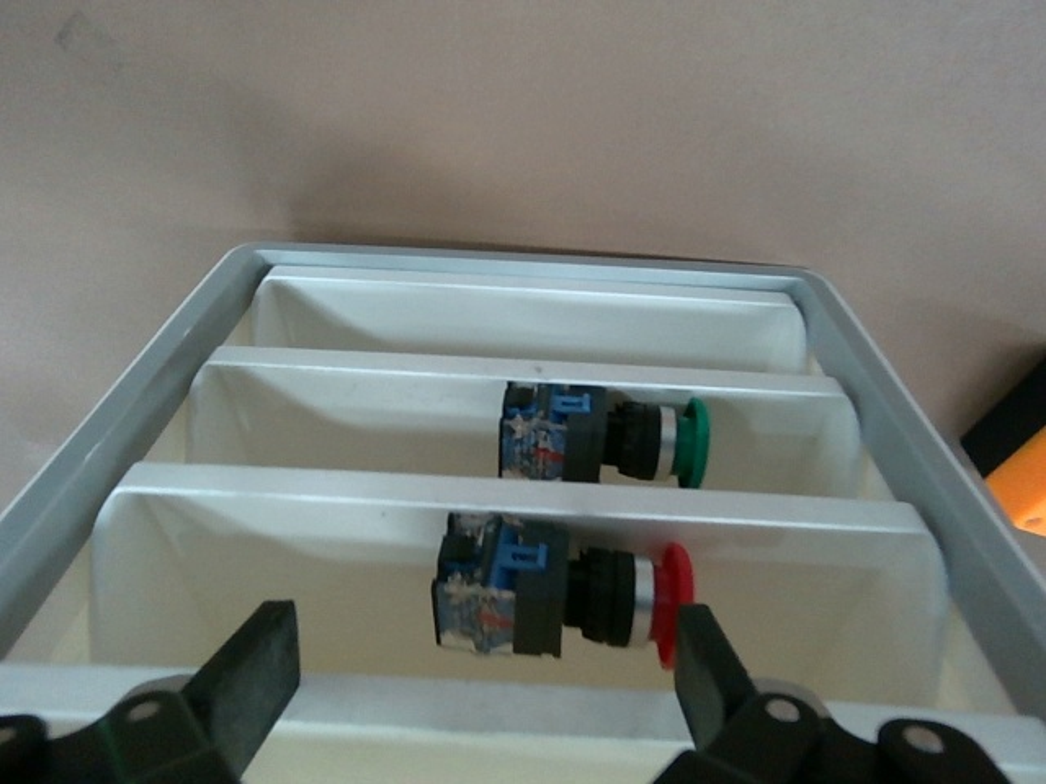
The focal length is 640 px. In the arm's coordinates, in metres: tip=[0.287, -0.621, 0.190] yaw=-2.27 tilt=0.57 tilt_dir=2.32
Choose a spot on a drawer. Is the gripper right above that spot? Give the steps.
Drawer: pixel (523, 490)
Where the gripper would land: (500, 543)
Error right in the image ≈ 0.006 m
Error up in the image ≈ 0.008 m
Image right, in the arm's axes = (cos(yaw), sin(yaw)) = (cos(-2.27), sin(-2.27)) = (-0.644, -0.765)
Image up, in the arm's axes = (-sin(yaw), cos(yaw)) = (0.765, -0.644)
Move = error right × image right + error up × image up = 0.006 × (-0.644, -0.765) + 0.008 × (0.765, -0.644) = (0.002, -0.010) m
Goal = tip + move = (0.287, -0.621) + (0.002, -0.010) = (0.289, -0.631) m
Distance to move = √(0.002² + (-0.010)²) = 0.010 m
Lined up (within 0.02 m)? 0.010 < 0.02, so yes
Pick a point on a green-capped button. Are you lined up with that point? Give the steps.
Green-capped button: pixel (605, 440)
Where the gripper would land: (500, 543)
Error right in the image ≈ 0.033 m
Error up in the image ≈ -0.007 m, after correcting for the viewing angle (in raw pixels, the point is above the landing spot)
Image right, in the arm's axes = (cos(yaw), sin(yaw)) = (cos(-2.27), sin(-2.27)) = (-0.644, -0.765)
Image up, in the arm's axes = (-sin(yaw), cos(yaw)) = (0.765, -0.644)
Move = error right × image right + error up × image up = 0.033 × (-0.644, -0.765) + (-0.007) × (0.765, -0.644) = (-0.027, -0.021) m
Goal = tip + move = (0.287, -0.621) + (-0.027, -0.021) = (0.260, -0.642) m
Distance to move = √((-0.027)² + (-0.021)²) = 0.034 m
Lined up (within 0.02 m)? 0.034 ≥ 0.02, so no
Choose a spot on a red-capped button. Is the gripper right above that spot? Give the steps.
Red-capped button: pixel (564, 588)
Where the gripper would land: (500, 543)
Error right in the image ≈ 0.020 m
Error up in the image ≈ -0.010 m
Image right, in the arm's axes = (cos(yaw), sin(yaw)) = (cos(-2.27), sin(-2.27)) = (-0.644, -0.765)
Image up, in the arm's axes = (-sin(yaw), cos(yaw)) = (0.765, -0.644)
Move = error right × image right + error up × image up = 0.020 × (-0.644, -0.765) + (-0.010) × (0.765, -0.644) = (-0.021, -0.009) m
Goal = tip + move = (0.287, -0.621) + (-0.021, -0.009) = (0.266, -0.630) m
Distance to move = √((-0.021)² + (-0.009)²) = 0.023 m
Lined up (within 0.02 m)? 0.023 ≥ 0.02, so no
